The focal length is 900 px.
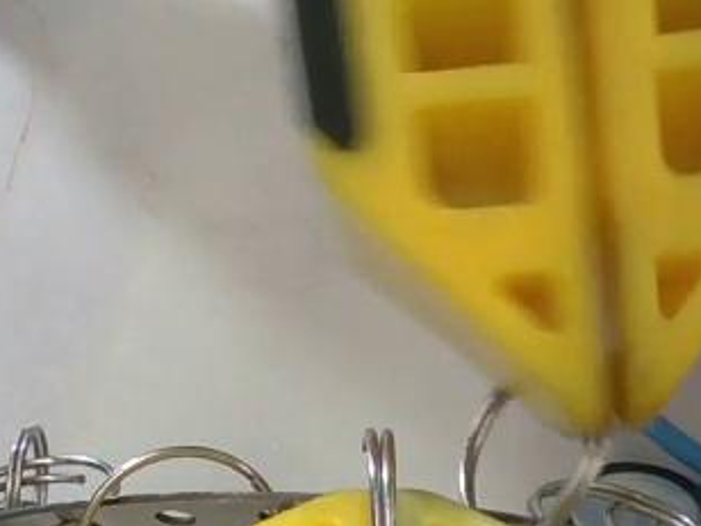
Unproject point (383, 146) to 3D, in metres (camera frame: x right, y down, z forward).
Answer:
(0.003, -0.011, 0.082)

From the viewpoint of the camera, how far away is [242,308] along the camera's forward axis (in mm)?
307

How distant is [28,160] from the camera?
0.330m

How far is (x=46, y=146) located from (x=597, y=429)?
0.291 meters

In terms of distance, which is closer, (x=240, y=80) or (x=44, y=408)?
(x=44, y=408)

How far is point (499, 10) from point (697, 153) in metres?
0.027

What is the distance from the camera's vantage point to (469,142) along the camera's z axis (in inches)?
3.41

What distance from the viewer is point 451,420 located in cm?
29.3

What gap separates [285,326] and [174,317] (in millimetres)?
37

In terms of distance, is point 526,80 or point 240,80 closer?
point 526,80

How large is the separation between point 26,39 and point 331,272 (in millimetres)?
163

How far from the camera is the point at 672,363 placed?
83 mm

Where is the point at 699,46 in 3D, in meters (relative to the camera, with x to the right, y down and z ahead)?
(0.032, -0.020, 0.081)

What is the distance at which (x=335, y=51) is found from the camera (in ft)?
0.269

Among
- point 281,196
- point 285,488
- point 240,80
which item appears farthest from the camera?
point 240,80

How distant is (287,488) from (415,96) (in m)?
0.211

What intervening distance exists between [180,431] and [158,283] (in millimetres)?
55

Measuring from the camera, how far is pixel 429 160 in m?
0.087

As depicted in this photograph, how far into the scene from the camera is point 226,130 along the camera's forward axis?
1.150ft

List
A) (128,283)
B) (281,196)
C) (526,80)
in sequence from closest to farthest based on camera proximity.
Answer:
(526,80), (128,283), (281,196)

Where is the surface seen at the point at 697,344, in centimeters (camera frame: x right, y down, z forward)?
(3.3, 0.8, 8.4)

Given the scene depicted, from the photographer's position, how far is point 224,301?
0.307 m

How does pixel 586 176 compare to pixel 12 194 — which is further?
pixel 12 194
